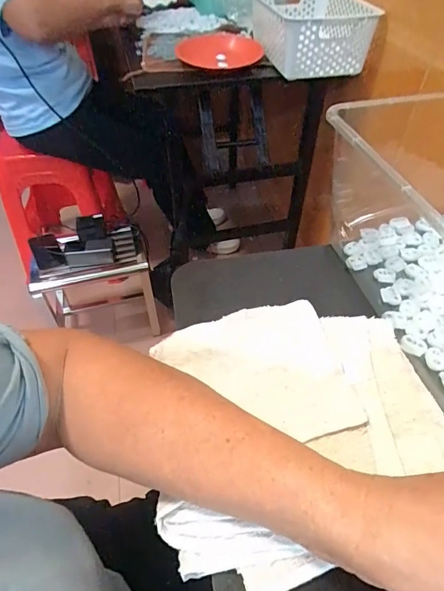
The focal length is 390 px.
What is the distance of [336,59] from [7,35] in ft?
2.190

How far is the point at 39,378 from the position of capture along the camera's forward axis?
0.264 metres

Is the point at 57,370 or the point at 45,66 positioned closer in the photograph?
the point at 57,370

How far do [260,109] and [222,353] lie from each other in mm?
854

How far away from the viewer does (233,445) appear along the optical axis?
0.733 ft

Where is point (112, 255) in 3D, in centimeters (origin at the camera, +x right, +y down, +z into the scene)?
(-30.6, -11.1, 110.0)

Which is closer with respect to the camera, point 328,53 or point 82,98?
point 328,53

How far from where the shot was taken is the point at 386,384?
31.0cm

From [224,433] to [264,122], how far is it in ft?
3.217

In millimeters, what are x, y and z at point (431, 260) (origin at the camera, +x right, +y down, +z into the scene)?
(227, -38, 425)

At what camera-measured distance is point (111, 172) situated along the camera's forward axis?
4.360 feet

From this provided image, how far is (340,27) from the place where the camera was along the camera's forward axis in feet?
2.507

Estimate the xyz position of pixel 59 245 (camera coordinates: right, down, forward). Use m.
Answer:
(-0.472, -0.144, 1.140)

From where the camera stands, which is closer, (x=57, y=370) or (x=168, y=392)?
(x=168, y=392)

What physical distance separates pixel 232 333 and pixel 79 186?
112.9 centimetres

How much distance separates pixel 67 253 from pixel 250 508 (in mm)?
969

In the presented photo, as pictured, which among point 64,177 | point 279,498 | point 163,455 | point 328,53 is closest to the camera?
point 279,498

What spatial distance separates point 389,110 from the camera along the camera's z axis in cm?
71.6

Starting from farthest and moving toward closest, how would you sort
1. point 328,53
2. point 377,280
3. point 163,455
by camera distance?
point 328,53 → point 377,280 → point 163,455

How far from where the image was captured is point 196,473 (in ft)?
0.739

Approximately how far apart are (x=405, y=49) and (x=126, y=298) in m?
1.015

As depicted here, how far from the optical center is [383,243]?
0.448 metres

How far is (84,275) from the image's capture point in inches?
42.18
